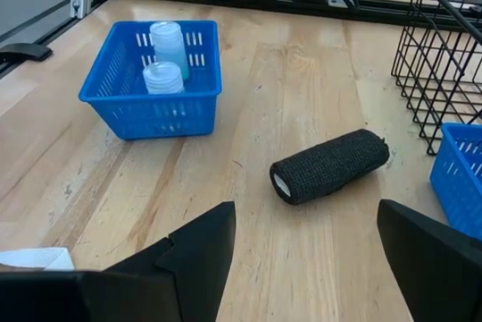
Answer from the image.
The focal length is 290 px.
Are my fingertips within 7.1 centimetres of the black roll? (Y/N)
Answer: N.
